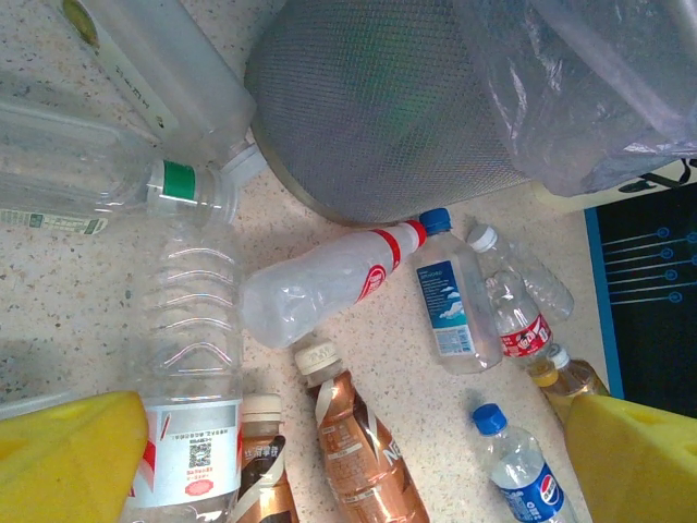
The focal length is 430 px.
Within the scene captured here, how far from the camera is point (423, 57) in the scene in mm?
205

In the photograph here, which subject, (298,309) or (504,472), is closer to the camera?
(298,309)

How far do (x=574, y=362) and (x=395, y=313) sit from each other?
26.5 cm

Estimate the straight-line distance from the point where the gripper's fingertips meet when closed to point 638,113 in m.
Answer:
0.158

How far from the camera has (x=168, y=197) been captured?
25.2 cm

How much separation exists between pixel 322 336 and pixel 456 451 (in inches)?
7.82

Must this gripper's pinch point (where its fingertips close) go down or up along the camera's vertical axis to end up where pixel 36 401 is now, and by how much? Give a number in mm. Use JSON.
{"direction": "down", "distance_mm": 31}

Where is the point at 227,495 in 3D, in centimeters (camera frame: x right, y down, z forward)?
(-6.6, 12.7, 22.7)

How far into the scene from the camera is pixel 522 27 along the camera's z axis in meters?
0.164

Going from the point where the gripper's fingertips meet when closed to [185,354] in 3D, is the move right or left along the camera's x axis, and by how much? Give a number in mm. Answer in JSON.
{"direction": "left", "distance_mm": 90}

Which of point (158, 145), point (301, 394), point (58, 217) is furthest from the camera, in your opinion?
point (301, 394)

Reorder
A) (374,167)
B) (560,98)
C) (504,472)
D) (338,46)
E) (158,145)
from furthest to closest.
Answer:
(504,472), (158,145), (374,167), (338,46), (560,98)

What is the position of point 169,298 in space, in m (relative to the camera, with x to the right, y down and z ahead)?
(-0.099, 0.020, 0.233)

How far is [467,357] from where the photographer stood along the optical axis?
0.399m

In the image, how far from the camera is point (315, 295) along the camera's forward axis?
0.293 m

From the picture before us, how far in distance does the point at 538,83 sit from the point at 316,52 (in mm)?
146

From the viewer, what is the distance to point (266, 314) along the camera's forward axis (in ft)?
0.902

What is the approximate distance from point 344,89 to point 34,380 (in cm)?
24.1

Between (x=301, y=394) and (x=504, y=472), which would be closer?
(x=301, y=394)

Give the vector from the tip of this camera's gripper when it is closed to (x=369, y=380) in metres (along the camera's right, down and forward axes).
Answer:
(0.018, 0.073, 0.285)

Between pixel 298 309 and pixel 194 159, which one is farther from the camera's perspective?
pixel 194 159

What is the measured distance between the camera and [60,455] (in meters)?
0.068

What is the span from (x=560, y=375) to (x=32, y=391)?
1.673 feet

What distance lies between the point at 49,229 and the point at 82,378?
91 mm

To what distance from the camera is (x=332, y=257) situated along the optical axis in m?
0.320

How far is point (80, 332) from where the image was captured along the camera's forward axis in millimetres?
251

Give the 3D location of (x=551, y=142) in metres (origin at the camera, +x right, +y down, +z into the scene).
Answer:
(0.089, -0.052, 0.185)
